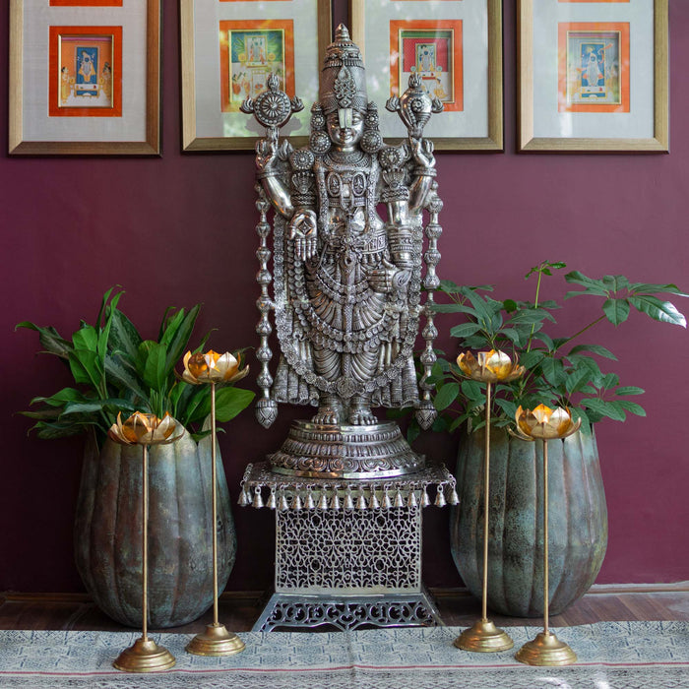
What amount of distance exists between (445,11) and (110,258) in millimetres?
1395

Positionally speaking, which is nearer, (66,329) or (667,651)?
(667,651)

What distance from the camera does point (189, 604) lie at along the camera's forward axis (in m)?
2.36

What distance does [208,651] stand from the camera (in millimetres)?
2031

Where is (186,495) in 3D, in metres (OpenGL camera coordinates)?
(-0.45, -0.43, -2.34)

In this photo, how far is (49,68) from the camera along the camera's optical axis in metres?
2.73

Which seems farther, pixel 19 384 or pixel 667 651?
pixel 19 384

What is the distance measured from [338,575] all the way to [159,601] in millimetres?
511

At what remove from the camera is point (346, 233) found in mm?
2471

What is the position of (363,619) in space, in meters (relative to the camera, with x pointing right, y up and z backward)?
(0.06, -0.79, -2.36)

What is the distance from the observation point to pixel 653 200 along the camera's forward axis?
2.78 metres

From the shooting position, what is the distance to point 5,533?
2.74m

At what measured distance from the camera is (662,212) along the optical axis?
9.11 ft

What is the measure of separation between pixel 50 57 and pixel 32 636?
5.98 feet

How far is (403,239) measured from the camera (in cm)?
249

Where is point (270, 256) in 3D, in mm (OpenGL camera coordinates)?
(-237, 281, -2611)

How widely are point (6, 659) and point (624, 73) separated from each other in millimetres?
2555

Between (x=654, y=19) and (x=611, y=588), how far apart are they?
75.5 inches

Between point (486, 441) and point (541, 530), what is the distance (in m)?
0.45

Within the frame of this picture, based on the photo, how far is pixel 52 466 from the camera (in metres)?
2.74
